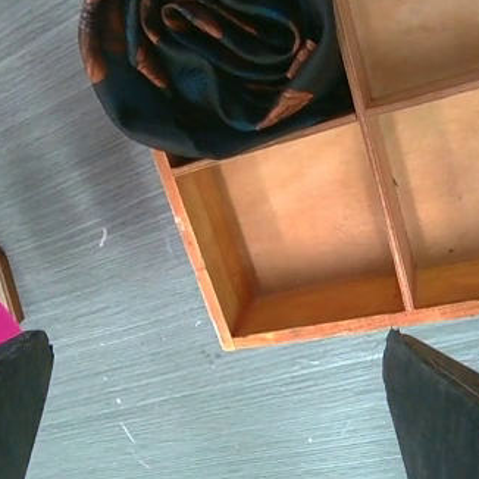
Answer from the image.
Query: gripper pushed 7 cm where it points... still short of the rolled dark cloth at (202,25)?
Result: Yes
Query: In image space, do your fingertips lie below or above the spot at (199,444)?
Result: Above
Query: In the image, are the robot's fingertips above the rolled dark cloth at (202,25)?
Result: No
